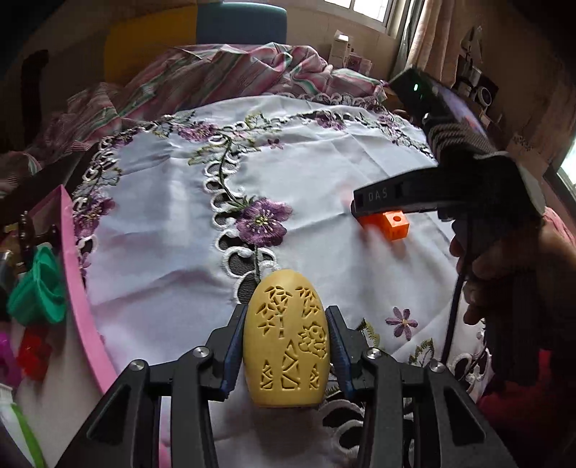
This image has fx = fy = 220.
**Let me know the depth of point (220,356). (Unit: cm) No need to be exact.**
7 centimetres.

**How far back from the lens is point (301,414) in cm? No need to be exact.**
11 centimetres.

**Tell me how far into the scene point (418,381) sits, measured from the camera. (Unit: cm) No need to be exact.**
6 centimetres.

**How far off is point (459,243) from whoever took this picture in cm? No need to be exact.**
12 centimetres.

